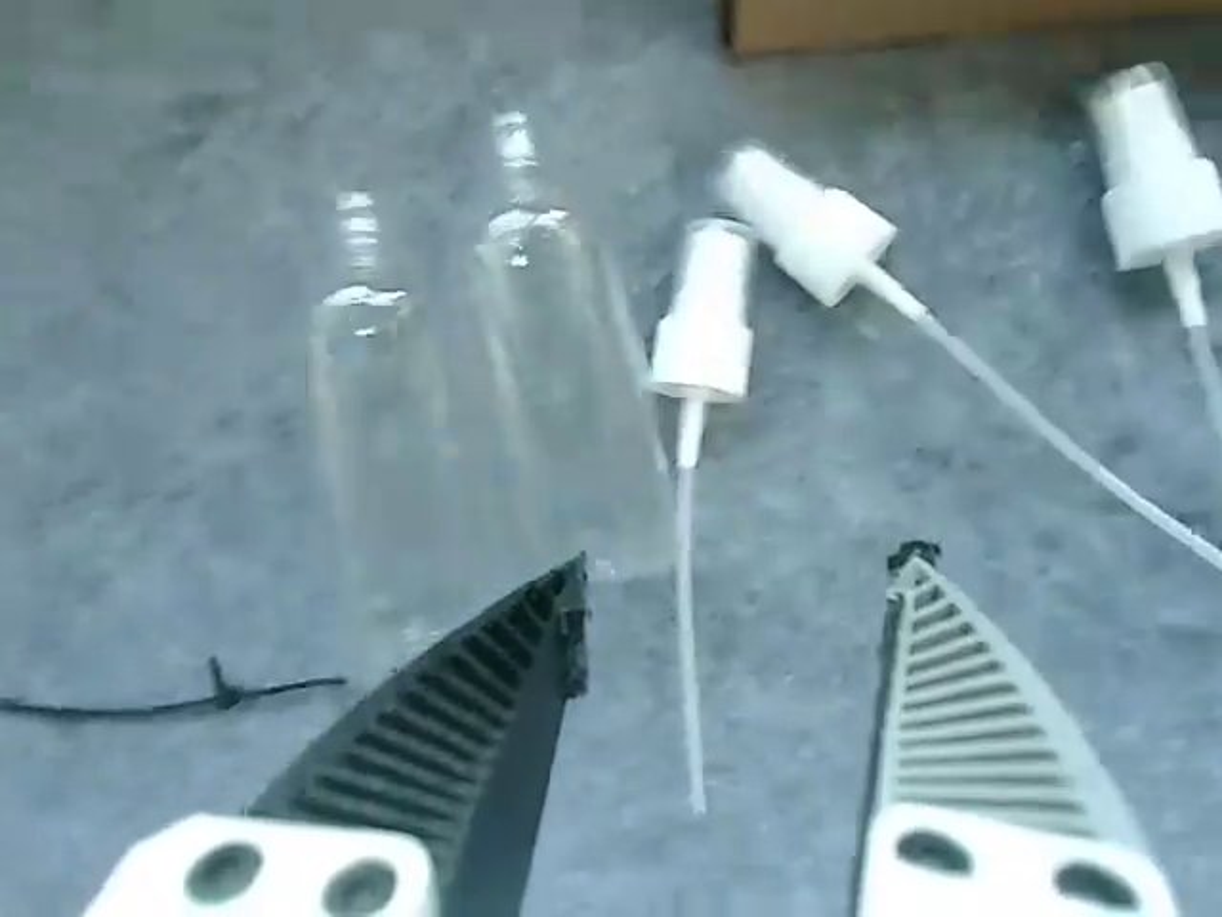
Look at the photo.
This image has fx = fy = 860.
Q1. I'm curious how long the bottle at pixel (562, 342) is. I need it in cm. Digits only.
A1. 12.6

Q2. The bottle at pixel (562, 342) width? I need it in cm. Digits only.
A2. 3.9

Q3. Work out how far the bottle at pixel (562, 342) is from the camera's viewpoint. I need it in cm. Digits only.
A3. 22.3

